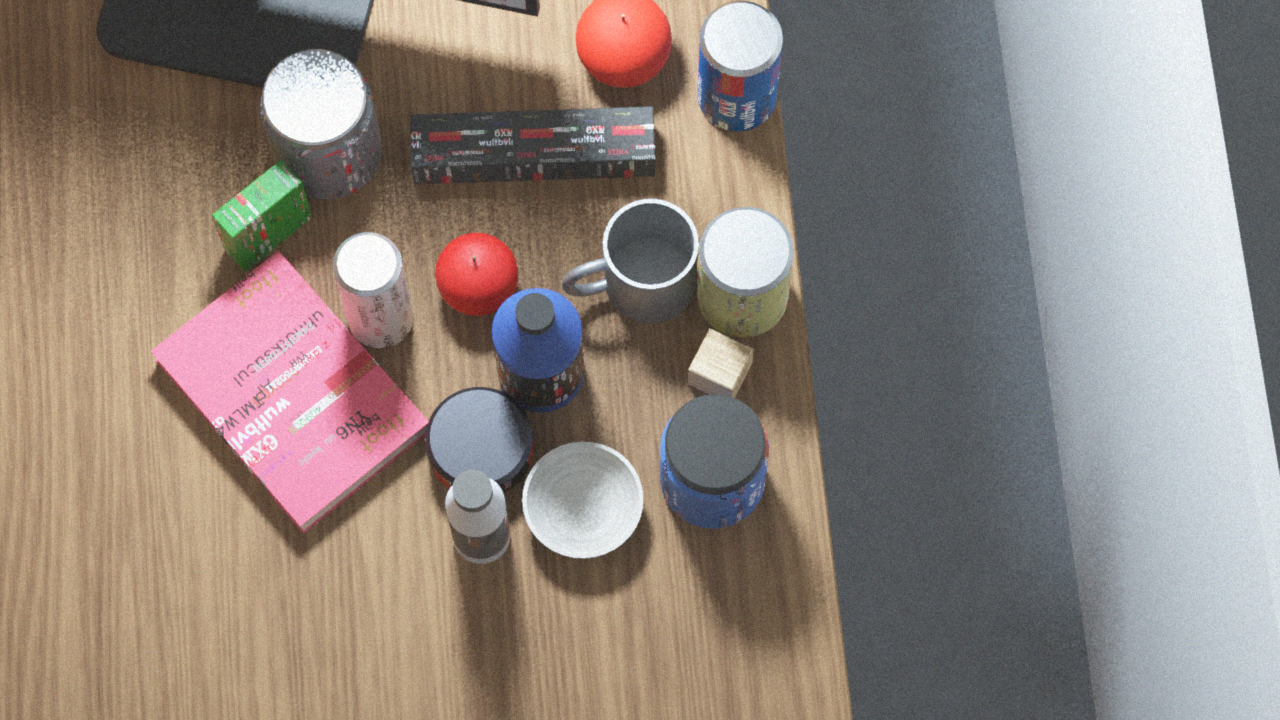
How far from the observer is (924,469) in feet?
10.425

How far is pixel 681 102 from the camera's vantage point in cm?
255.0

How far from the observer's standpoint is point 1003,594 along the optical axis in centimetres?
313.6

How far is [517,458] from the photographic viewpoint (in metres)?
2.417

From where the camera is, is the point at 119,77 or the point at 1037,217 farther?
the point at 1037,217

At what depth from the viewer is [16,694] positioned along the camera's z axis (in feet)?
7.858

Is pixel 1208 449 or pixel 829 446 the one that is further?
pixel 829 446

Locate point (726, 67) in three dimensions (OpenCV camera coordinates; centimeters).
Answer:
(6.8, -23.1, 242.7)

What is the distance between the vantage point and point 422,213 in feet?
8.267

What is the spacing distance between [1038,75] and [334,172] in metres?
0.914

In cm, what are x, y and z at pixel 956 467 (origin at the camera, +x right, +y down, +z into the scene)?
(32.8, 11.1, 317.8)

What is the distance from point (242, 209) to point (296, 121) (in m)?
0.083

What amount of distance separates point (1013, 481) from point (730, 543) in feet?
2.644

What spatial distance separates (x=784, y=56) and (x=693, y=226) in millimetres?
933

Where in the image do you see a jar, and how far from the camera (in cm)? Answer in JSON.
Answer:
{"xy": [322, 122], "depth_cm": 241.9}

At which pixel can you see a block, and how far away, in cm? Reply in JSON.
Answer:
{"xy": [720, 365], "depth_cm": 243.7}

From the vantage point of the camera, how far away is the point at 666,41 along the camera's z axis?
2510 millimetres

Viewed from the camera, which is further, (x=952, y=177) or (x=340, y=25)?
(x=952, y=177)

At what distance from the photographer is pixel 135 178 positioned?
99.60 inches
